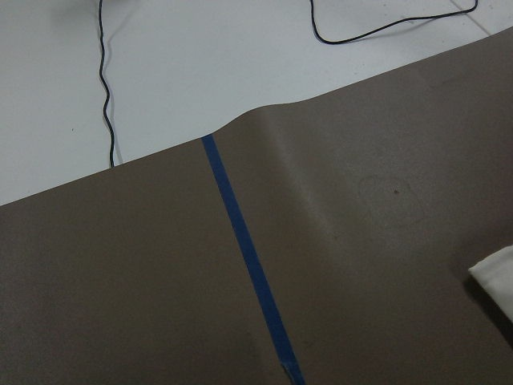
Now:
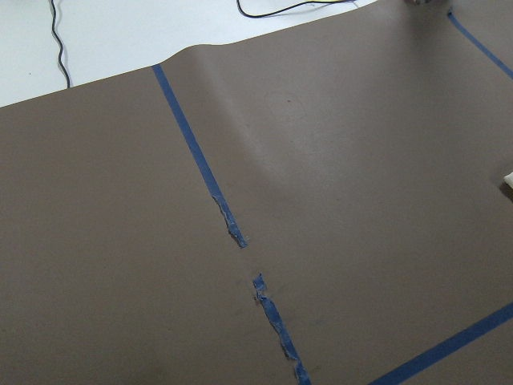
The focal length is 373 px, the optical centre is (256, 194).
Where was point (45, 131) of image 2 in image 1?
[64, 240]
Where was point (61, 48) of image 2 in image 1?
[107, 96]
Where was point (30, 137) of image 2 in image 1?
[45, 248]
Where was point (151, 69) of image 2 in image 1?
[202, 143]
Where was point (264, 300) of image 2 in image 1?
out of view
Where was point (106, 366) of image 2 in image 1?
out of view
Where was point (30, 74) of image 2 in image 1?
[72, 130]
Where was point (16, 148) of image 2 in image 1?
[27, 265]
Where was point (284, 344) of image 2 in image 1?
out of view
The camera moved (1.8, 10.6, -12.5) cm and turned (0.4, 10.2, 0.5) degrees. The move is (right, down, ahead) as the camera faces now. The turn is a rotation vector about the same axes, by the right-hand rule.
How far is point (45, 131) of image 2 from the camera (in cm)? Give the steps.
Same point in image 1: (64, 240)
Lens distortion: small
Without the rotation = (64, 240) rotated by (-0.4, -10.2, -0.5) degrees = (-29, 251)
Shift in y = 251 − 131 = 120 px
Pixels from centre = 251 − 194 = 57 px
Depth = (focal length × move down − pixels from centre × move ahead) / shift = (373 × 10.6 − 57 × (-12.5)) / 120 = (3953.8 − (-712.5)) / 120 = 4666.3 / 120 = 38.9 cm
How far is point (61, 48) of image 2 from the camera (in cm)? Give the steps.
Same point in image 1: (107, 96)
Lens distortion: small
Without the rotation = (107, 96) rotated by (-0.4, -10.2, -0.5) degrees = (23, 91)
Shift in y = 91 − 48 = 43 px
Pixels from centre = 91 − 194 = -103 px
Depth = (focal length × move down − pixels from centre × move ahead) / shift = (373 × 10.6 − (-103) × (-12.5)) / 43 = (3953.8 − 1287.5) / 43 = 2666.3 / 43 = 62.0 cm
